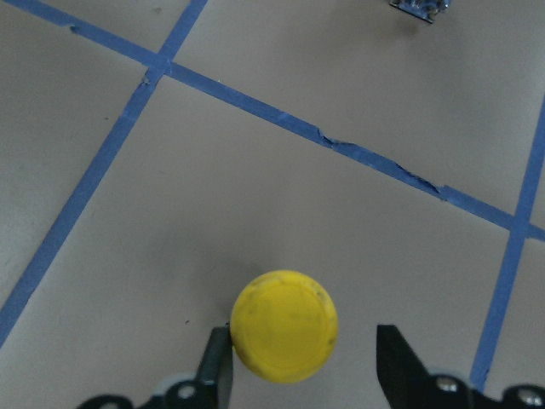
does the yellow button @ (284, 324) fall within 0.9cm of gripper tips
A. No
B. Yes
A

